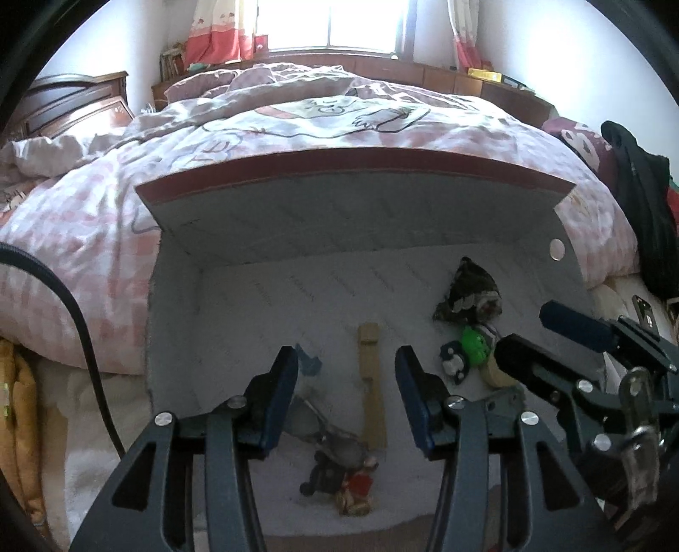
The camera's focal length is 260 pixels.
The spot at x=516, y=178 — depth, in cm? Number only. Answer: 12
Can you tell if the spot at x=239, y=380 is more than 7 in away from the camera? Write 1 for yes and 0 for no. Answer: 0
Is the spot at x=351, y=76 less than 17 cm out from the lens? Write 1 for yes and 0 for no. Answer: 0
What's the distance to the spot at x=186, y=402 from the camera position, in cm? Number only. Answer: 12
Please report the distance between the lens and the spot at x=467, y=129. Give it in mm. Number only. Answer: 254
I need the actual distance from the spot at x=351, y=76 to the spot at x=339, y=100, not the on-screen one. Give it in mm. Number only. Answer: 115
